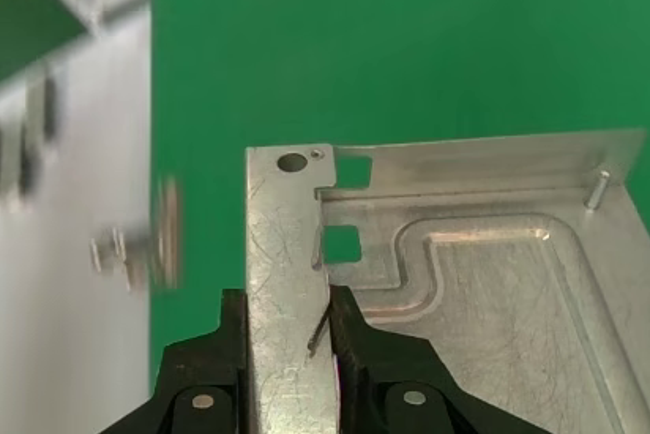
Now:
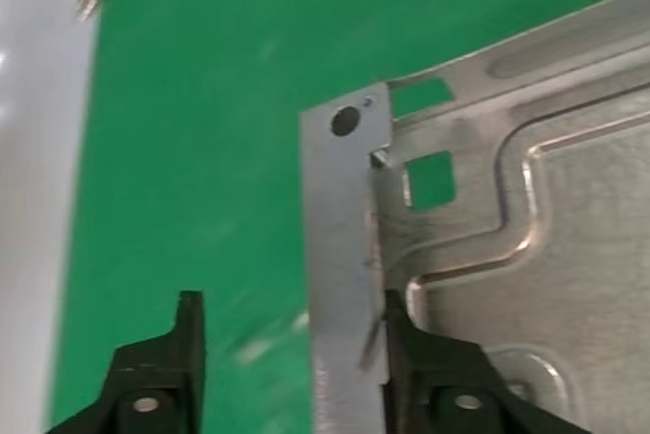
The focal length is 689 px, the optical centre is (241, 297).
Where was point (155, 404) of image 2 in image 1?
on the gripper
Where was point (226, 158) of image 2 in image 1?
hidden
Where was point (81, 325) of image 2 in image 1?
out of view
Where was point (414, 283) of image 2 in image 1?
out of view
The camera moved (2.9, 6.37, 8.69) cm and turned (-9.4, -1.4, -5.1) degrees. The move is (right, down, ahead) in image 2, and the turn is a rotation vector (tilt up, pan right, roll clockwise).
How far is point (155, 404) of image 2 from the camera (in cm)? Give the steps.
Same point in image 1: it moves with the camera, so can't triangulate
Depth by eye ≈ 12.1 cm
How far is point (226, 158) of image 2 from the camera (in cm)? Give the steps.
Same point in image 1: hidden, so can't triangulate
Depth by eye ≈ 25.1 cm
